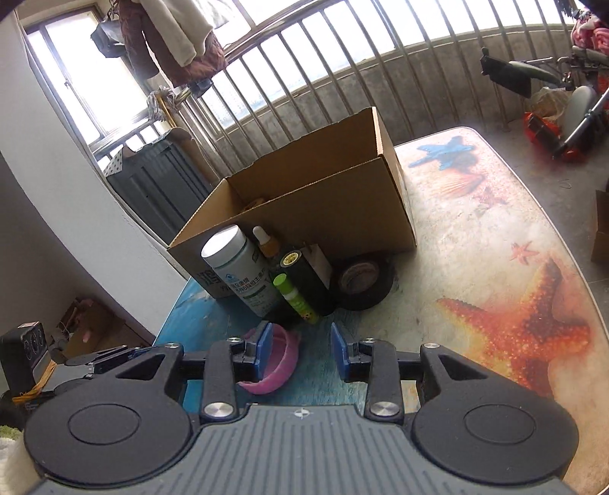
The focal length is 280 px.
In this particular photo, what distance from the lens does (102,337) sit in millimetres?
918

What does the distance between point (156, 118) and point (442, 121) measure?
1.898 meters

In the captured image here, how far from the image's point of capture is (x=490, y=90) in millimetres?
1126

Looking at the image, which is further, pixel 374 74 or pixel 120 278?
pixel 374 74

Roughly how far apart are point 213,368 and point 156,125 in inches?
85.97

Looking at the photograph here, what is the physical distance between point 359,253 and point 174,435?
0.282m

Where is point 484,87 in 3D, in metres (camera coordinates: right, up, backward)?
(1.008, 0.951, -1.133)

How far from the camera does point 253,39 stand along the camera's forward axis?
1302mm

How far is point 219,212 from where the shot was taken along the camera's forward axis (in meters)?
0.481

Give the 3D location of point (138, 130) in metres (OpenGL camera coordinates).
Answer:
(-1.126, 0.878, -1.571)

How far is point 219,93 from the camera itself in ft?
5.510

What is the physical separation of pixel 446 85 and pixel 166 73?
1.450 metres

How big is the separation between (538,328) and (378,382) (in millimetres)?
167

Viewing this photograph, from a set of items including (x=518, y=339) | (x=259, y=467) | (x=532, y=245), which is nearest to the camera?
(x=259, y=467)

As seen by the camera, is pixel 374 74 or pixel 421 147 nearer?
pixel 421 147

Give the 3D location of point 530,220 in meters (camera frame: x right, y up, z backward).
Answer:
(0.219, 0.037, -0.209)

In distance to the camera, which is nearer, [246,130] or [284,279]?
[284,279]

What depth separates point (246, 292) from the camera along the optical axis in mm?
320

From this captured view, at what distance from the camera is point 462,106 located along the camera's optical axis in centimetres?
127.5

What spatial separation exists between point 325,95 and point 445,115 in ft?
2.385

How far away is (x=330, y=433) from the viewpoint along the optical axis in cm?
4.9

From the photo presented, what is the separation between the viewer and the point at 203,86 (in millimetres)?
1218

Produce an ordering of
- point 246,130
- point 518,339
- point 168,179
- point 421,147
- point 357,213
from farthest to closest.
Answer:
point 246,130
point 168,179
point 421,147
point 357,213
point 518,339
